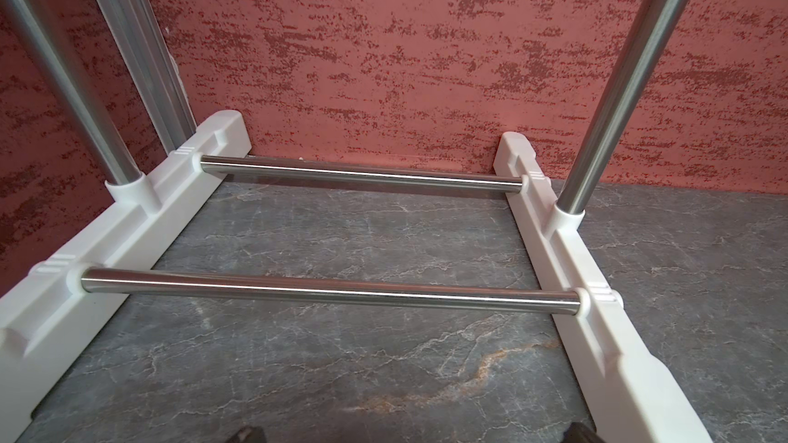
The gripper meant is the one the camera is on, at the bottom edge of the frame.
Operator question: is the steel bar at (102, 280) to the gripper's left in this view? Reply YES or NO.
YES
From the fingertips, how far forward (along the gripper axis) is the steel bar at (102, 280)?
11.4 centimetres in the pointing direction.
